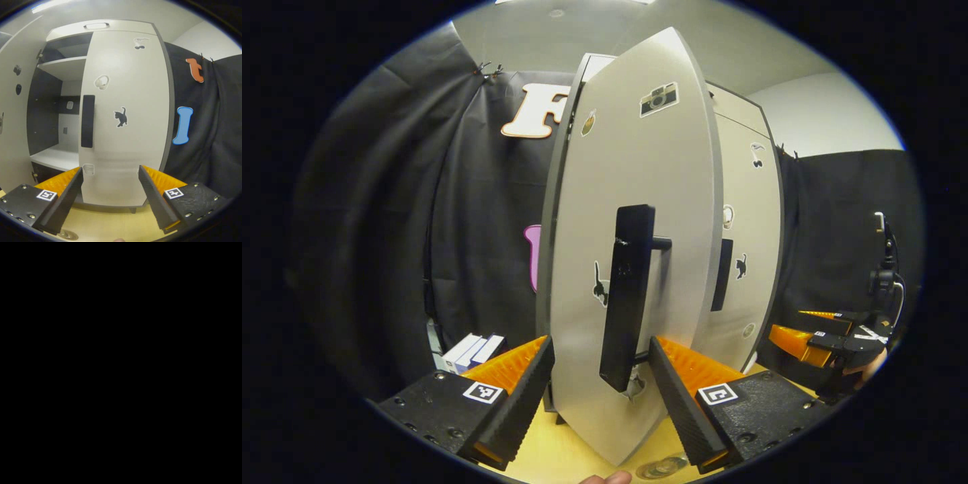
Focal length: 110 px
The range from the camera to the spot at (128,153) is 28.1cm.
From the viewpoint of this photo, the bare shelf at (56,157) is 37.2cm away.
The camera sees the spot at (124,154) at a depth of 28.0cm.
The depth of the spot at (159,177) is 10.6cm.
